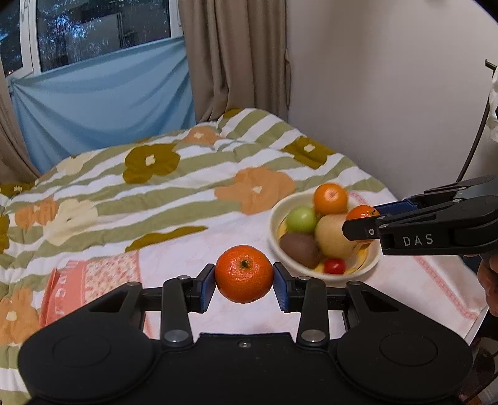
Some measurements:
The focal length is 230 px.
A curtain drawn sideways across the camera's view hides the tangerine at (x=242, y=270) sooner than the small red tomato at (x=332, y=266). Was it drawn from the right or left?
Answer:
Left
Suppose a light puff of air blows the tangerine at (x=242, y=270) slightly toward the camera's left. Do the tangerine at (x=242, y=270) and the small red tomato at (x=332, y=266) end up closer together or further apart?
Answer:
Further apart
